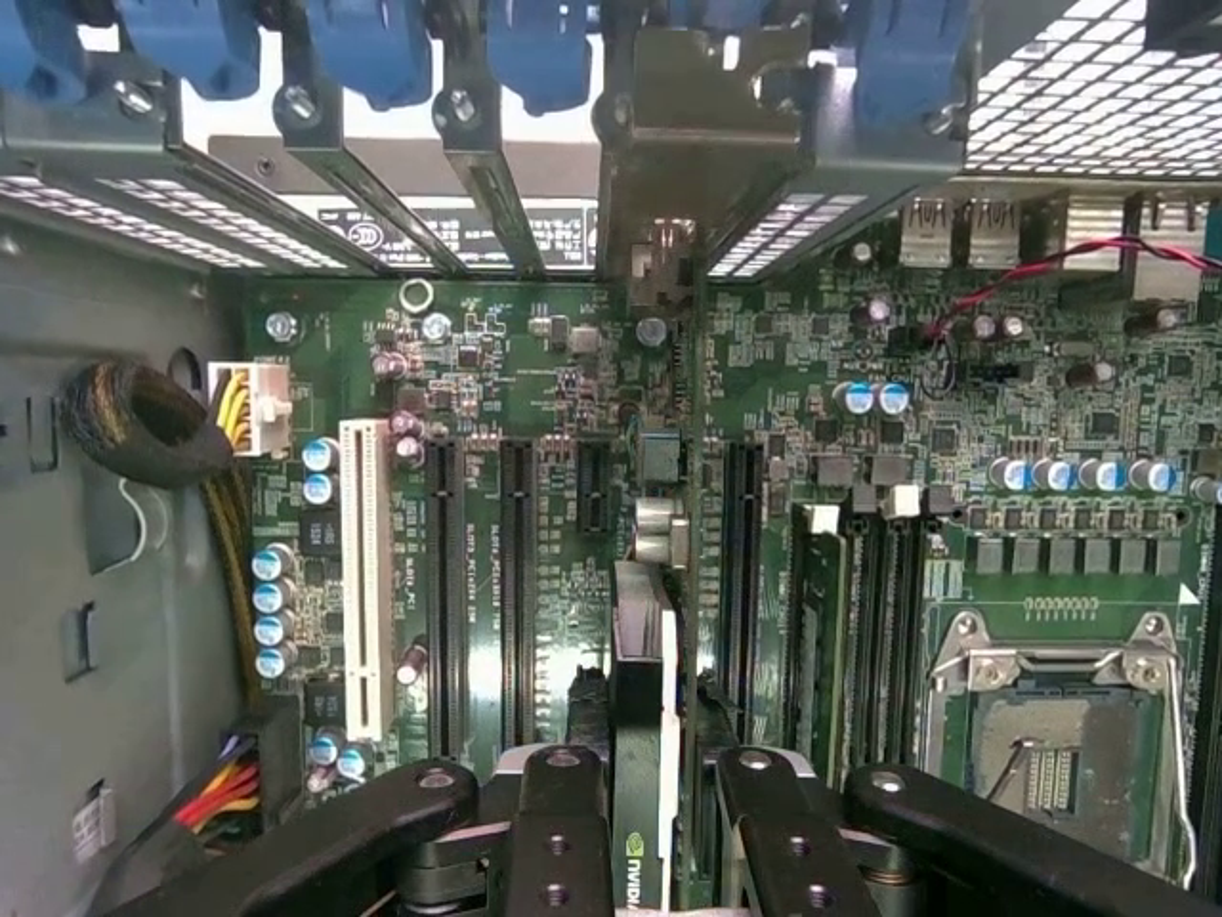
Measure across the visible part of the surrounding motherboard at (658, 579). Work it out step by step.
True size ≈ 26.2 cm
Edges: (293, 587), (1207, 569)
Apparent size = √((1207 − 293)² + (587 − 569)²) = 914 px
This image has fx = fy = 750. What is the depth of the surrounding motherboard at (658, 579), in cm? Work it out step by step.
Distance from the camera = focal length × true size ÷ apparent size = 750 × 26.2 ÷ 914 = 21.5 cm
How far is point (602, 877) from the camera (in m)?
0.078
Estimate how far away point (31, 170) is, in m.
0.104
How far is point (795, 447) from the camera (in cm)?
21.0
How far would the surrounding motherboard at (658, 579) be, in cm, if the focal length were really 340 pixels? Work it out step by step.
Distance from the camera = focal length × true size ÷ apparent size = 340 × 26.2 ÷ 914 = 9.7 cm
